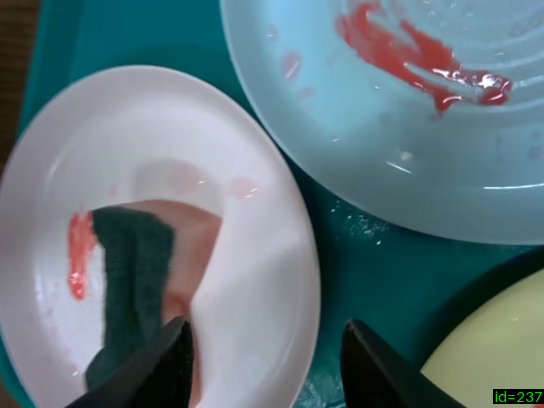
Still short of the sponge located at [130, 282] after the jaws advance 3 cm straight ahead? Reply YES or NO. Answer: YES
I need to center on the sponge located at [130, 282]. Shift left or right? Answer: left
